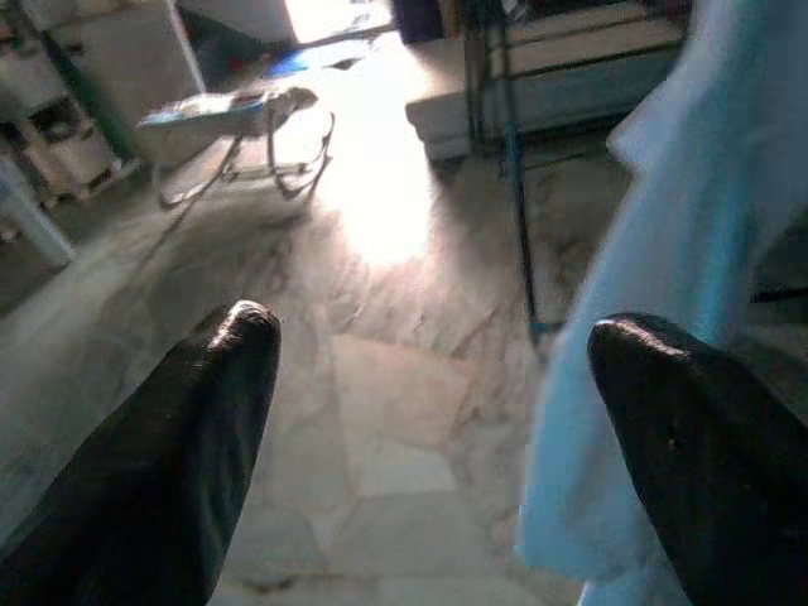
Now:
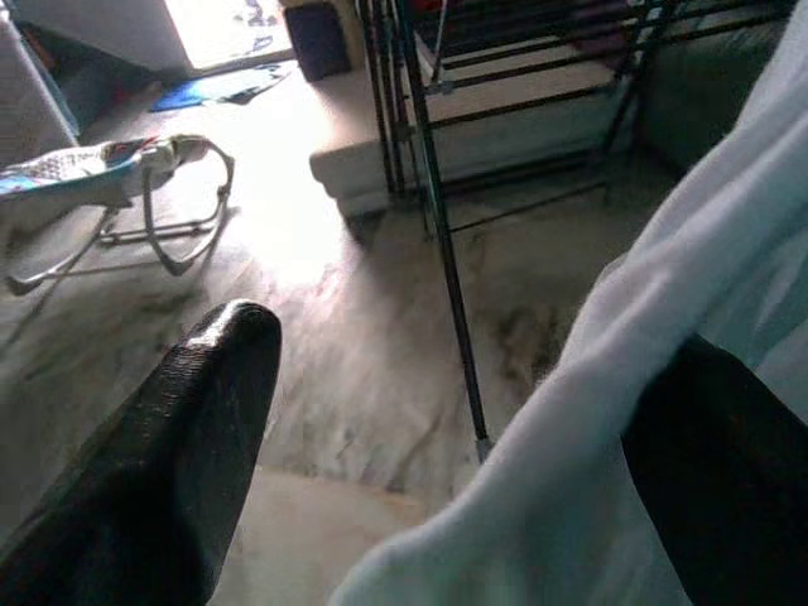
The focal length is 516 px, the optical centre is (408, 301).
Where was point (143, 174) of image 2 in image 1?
[267, 114]
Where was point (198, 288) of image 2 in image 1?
[304, 211]
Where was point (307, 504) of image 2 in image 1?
[387, 362]
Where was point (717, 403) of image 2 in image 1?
on the gripper
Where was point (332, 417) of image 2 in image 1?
[411, 304]
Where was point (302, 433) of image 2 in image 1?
[386, 314]
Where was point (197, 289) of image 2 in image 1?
[303, 212]
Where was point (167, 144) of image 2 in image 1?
[286, 92]
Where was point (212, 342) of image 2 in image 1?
on the gripper
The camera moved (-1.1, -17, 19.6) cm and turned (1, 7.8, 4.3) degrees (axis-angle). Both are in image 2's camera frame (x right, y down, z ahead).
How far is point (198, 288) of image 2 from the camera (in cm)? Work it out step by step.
Same point in image 1: (304, 211)
Lens distortion: small
Without the rotation = (304, 211) rotated by (-1, -7.8, -4.3) degrees = (222, 228)
Disparity in y = 228 − 288 = -60 px
Pixels from centre = 228 − 301 = -73 px
Depth = (focal length × move down − pixels from centre × move ahead) / disparity = (516 × (-17) − (-73) × 19.6) / (-60) = (-8772 − (-1430.8)) / (-60) = -7341.2 / (-60) = 122.4 cm
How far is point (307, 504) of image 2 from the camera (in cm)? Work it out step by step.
Same point in image 1: (387, 362)
Lens distortion: small
Without the rotation = (387, 362) rotated by (-1, -7.8, -4.3) degrees = (321, 376)
Disparity in y = 376 − 504 = -128 px
Pixels from centre = 376 − 301 = 75 px
Depth = (focal length × move down − pixels from centre × move ahead) / disparity = (516 × (-17) − 75 × 19.6) / (-128) = (-8772 − 1470) / (-128) = -10242 / (-128) = 80.0 cm
